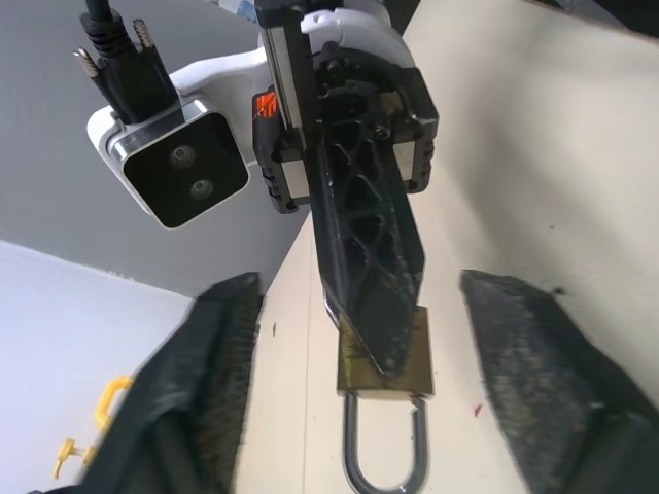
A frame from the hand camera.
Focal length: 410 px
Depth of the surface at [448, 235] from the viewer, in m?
0.270
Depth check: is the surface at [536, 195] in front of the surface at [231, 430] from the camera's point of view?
no
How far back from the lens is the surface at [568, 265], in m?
0.175
